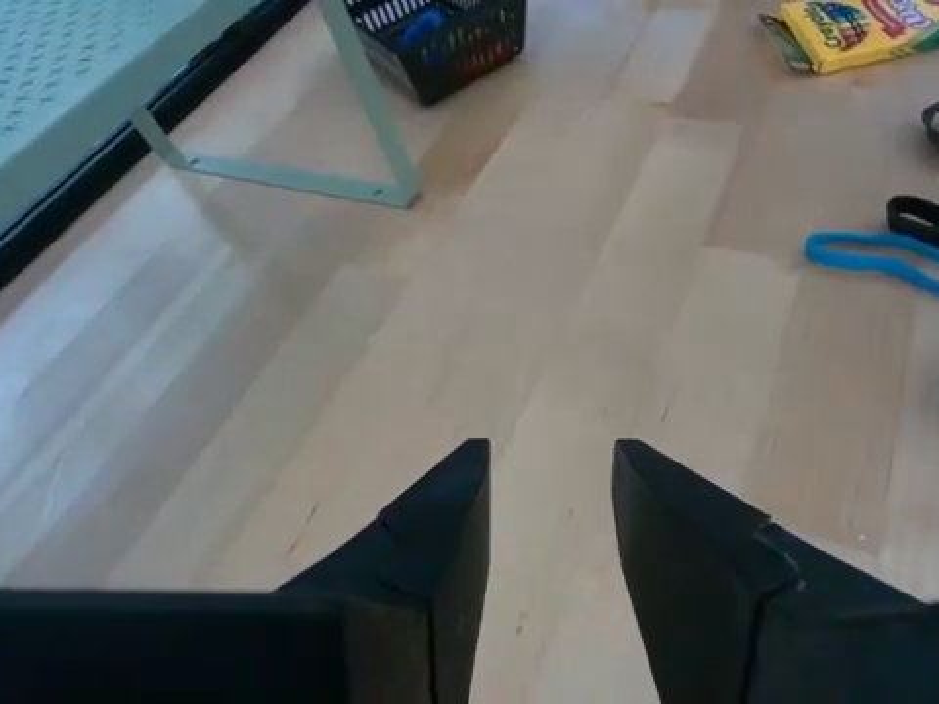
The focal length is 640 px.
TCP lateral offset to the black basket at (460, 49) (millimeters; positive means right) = -32
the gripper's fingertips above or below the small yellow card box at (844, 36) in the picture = below
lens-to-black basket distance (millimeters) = 425
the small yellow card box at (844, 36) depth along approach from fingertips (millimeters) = 316
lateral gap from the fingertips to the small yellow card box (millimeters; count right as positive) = 197
